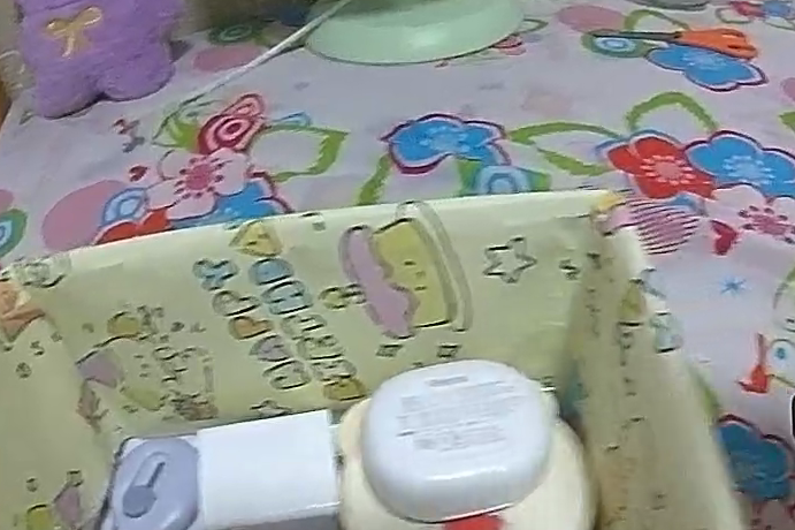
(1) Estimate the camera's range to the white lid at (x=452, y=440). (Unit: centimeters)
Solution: 18.7 centimeters.
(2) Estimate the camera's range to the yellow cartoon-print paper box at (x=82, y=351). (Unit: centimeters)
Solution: 21.8 centimeters.
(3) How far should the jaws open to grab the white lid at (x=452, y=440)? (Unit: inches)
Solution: 2.1 inches.
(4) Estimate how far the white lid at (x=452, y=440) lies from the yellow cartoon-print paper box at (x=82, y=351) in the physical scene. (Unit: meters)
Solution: 0.128 meters.
